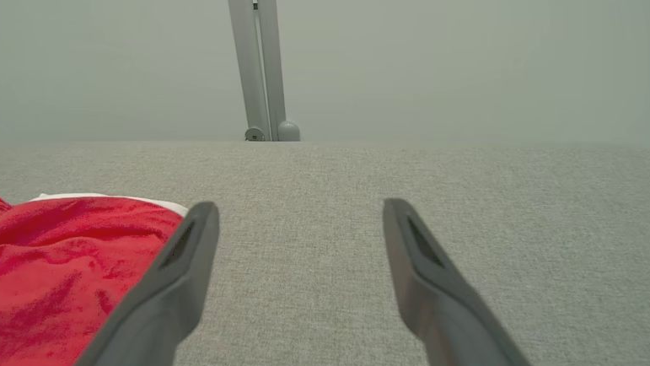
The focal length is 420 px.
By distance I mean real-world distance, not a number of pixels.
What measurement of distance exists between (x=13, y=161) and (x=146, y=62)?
339 mm

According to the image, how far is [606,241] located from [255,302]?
24.0 centimetres

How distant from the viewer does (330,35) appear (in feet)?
2.188

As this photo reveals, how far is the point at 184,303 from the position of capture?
80 millimetres

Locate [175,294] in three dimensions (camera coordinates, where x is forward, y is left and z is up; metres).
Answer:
(0.078, 0.029, -0.022)

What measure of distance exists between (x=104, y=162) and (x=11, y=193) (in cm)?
8.8

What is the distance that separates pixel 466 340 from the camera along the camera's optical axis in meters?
0.072

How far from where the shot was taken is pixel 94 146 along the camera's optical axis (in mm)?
447

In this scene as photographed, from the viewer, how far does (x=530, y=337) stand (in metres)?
0.231

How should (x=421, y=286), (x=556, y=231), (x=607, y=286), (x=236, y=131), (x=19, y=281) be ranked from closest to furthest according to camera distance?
(x=421, y=286), (x=19, y=281), (x=607, y=286), (x=556, y=231), (x=236, y=131)

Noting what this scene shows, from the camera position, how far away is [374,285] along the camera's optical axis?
0.859ft

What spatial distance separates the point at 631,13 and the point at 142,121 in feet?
2.634

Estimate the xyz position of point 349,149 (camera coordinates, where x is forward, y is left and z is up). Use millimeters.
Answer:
(419, -24, 33)

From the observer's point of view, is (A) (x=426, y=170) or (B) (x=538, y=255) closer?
(B) (x=538, y=255)

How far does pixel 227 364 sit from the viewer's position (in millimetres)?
217

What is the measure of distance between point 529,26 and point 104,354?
71.4cm

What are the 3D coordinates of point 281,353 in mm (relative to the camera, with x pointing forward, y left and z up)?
(223, 24, -92)

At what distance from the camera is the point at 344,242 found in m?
0.294

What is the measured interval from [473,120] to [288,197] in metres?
0.490

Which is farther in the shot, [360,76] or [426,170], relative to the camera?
[360,76]

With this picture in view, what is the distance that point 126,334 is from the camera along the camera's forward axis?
6.7cm

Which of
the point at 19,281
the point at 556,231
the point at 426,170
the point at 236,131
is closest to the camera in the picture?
the point at 19,281

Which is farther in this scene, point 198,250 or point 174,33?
point 174,33
